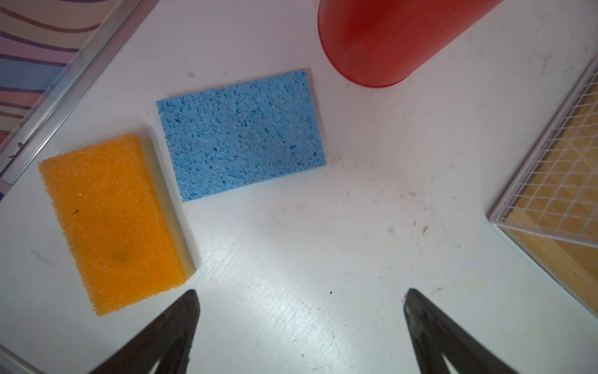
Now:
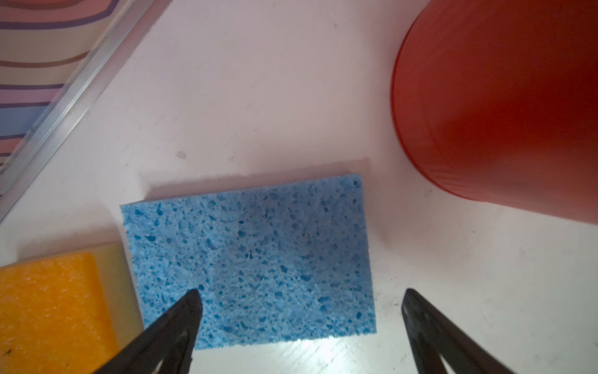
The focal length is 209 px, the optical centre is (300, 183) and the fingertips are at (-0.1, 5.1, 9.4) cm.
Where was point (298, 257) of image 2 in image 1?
[274, 122]
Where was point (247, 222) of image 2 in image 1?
[241, 103]
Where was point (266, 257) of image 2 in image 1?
[255, 124]
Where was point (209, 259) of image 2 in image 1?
[218, 130]
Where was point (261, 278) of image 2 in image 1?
[253, 138]
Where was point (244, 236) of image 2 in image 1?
[240, 112]
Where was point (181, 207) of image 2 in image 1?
[197, 97]
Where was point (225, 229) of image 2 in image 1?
[227, 109]
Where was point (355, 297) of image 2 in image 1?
[311, 143]
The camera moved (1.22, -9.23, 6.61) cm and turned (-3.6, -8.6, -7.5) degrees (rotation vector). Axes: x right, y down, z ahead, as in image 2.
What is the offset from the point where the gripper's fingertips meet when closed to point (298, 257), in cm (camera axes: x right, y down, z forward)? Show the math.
Match in image 1: (274, 122)
Lens distortion: small
Corrected for the turn = (274, 122) rotated by (3.6, 8.6, 7.5) degrees = (314, 107)
Shift in y = 107 − 257 = -150 px
Pixels from centre = 107 − 183 = -76 px
Depth = (focal length × move down − pixels from centre × move ahead) / shift = (209 × (-9.23) − (-76) × 6.61) / (-150) = (-1929.07 − (-502.36)) / (-150) = -1426.71 / (-150) = 9.5 cm
Right of the camera ≈ -0.1 cm
Down from the camera ≈ 3.1 cm
Offset = (right, down, depth) − fingertips = (-0.1, 3.1, 9.5) − (-0.1, 5.1, 9.4) = (0.0, -2.0, 0.1) cm
Is that point where the fingertips would close? maybe
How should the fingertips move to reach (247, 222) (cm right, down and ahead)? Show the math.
Match in image 1: (241, 103)
Lens distortion: small
Corrected for the turn = (241, 103) rotated by (3.6, 8.6, 7.5) degrees = (284, 85)
Shift in y = 85 − 222 = -137 px
Pixels from centre = 85 − 183 = -98 px
Depth = (focal length × move down − pixels from centre × move ahead) / shift = (209 × (-9.23) − (-98) × 6.61) / (-137) = (-1929.07 − (-647.78)) / (-137) = -1281.29 / (-137) = 9.4 cm
Right of the camera = (x − centre x) × depth / focal length = (247 − 300) × 9.4 / 209 = -2.4 cm
Down from the camera = (y − centre y) × depth / focal length = (222 − 183) × 9.4 / 209 = 1.8 cm
Offset = (right, down, depth) − fingertips = (-2.4, 1.8, 9.4) − (-0.1, 5.1, 9.4) = (-2.3, -3.3, 0.0) cm
Is that point where the fingertips would close? no
